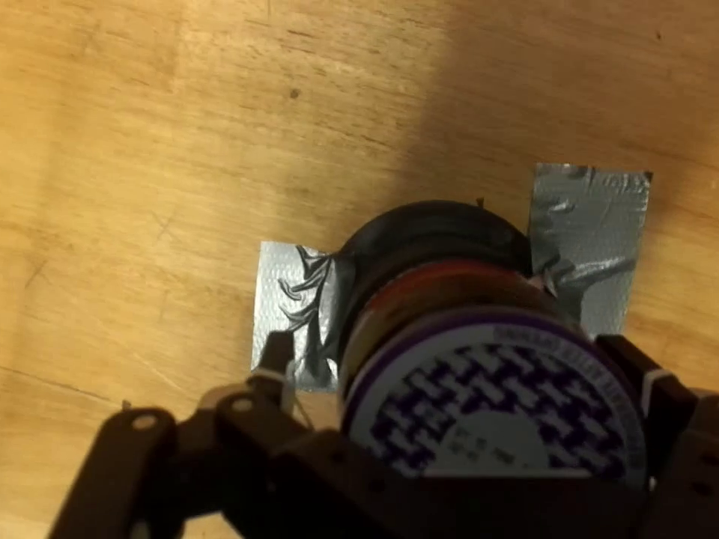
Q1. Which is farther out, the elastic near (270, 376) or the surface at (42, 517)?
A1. the surface at (42, 517)

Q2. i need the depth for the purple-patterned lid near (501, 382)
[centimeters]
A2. 12.2cm

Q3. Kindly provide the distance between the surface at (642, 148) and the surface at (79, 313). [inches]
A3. 10.5in

